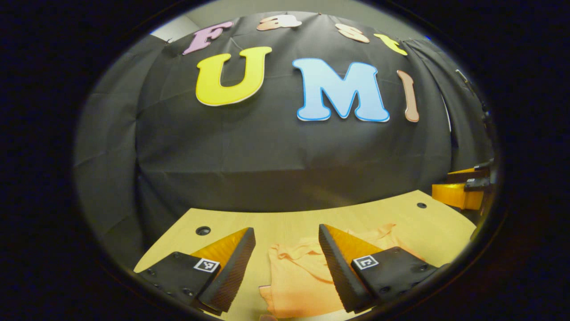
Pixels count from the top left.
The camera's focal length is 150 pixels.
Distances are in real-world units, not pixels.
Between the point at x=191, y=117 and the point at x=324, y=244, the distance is 65.9 centimetres.
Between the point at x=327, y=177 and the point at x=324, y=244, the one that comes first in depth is the point at x=324, y=244.
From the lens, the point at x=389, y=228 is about 32.8 centimetres away.
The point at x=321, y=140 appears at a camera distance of 49.1 centimetres.
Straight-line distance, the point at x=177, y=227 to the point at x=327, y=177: 60.9 centimetres.
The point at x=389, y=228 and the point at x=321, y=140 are 43.1 centimetres apart.
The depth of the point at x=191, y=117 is 48.7 centimetres.
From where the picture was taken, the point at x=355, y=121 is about 47.2 centimetres away.
